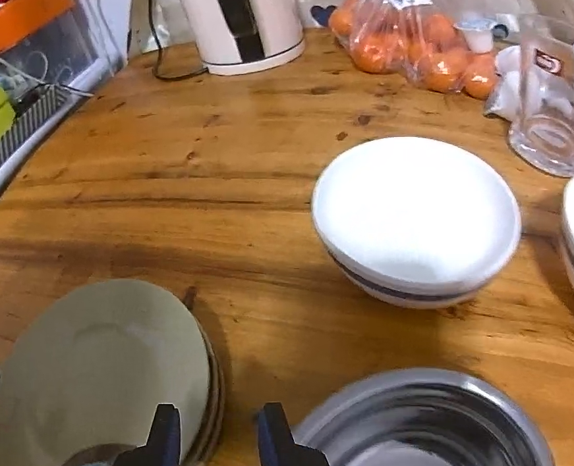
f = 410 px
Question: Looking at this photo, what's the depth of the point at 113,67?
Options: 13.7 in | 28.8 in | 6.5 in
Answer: 28.8 in

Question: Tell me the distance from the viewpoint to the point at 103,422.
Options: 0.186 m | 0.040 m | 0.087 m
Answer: 0.186 m

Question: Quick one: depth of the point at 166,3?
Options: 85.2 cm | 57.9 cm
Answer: 57.9 cm

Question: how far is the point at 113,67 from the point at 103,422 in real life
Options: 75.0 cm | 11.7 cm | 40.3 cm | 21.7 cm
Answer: 75.0 cm

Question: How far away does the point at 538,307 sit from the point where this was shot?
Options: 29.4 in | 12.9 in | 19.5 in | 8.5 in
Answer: 8.5 in

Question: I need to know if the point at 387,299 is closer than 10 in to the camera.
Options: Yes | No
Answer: Yes

